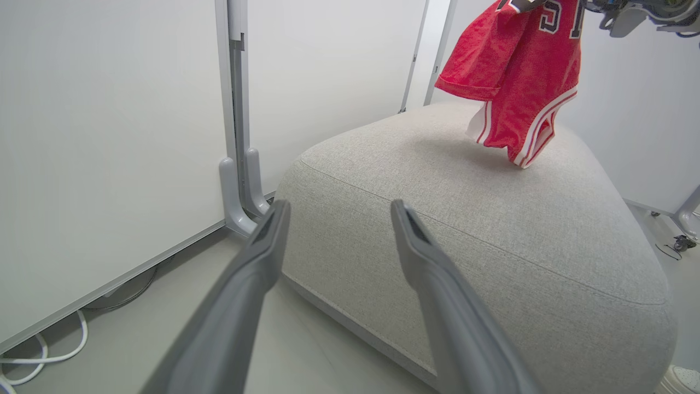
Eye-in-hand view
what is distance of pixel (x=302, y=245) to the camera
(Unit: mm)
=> It's roughly 443 millimeters from the lens.
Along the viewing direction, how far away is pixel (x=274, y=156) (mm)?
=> Somewhere near 770 millimeters.
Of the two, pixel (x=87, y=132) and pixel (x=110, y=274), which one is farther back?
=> Probably pixel (x=110, y=274).
